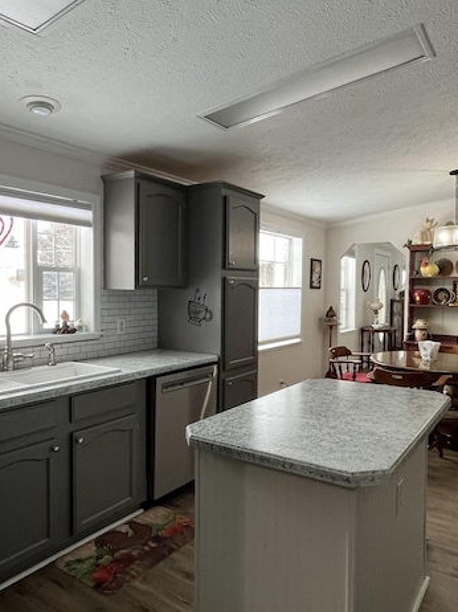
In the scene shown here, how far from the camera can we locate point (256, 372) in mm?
3955

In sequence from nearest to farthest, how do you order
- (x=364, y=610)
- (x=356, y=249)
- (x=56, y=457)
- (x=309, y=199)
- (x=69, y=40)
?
(x=364, y=610), (x=69, y=40), (x=56, y=457), (x=309, y=199), (x=356, y=249)

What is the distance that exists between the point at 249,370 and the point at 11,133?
237 cm

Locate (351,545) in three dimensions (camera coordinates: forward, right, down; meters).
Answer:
(1.34, 0.35, 0.69)

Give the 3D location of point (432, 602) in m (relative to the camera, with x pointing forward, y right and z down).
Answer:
(2.10, 0.93, 1.34)

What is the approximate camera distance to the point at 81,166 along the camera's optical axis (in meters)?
3.27

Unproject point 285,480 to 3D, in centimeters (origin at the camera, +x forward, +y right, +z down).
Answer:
(145, 18, 54)

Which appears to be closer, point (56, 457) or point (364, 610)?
point (364, 610)

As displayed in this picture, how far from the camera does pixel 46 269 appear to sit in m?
3.22

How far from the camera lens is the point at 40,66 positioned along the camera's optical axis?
2185mm

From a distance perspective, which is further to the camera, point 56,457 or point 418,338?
point 418,338

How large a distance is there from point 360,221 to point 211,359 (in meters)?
3.97

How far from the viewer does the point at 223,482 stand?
1582mm

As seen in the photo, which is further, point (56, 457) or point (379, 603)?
point (56, 457)

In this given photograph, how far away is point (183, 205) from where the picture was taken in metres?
3.61

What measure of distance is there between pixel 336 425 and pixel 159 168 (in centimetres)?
282

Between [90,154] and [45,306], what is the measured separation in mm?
1093

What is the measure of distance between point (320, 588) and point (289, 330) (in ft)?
14.8

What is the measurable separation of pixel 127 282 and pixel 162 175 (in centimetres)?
118

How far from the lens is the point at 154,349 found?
12.6 feet

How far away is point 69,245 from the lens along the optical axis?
3378 mm

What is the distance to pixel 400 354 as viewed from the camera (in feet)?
15.4

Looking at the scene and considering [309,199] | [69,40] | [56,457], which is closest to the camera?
[69,40]
